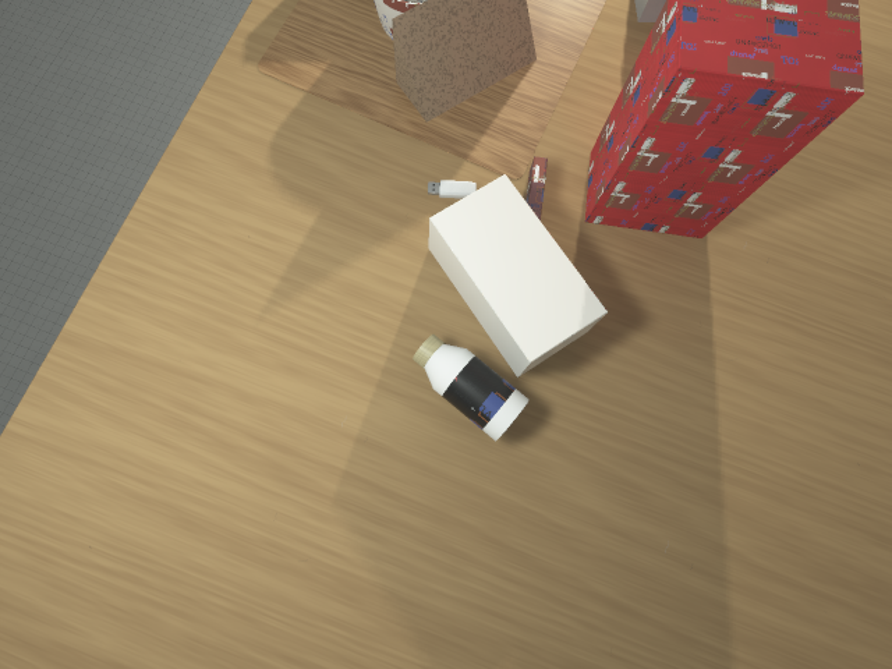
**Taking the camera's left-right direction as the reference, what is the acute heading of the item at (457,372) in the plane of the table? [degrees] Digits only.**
40

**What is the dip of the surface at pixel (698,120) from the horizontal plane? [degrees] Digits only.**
90

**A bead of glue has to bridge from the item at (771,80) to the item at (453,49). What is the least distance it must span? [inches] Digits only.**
4.8

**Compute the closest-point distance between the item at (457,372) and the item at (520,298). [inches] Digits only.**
0.6

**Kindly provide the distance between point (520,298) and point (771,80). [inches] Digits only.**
9.0

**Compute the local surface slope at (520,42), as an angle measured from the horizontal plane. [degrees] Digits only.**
56

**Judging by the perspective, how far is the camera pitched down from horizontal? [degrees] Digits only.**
75

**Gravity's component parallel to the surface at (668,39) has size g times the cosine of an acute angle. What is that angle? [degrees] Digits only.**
0

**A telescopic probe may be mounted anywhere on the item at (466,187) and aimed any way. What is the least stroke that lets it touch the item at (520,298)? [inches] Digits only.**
0.8

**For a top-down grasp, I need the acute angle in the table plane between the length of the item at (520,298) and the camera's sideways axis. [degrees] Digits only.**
57

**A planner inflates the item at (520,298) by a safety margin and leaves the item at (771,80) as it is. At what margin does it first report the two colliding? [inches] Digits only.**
2.7

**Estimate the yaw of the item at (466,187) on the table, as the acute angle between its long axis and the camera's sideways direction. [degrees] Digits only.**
2

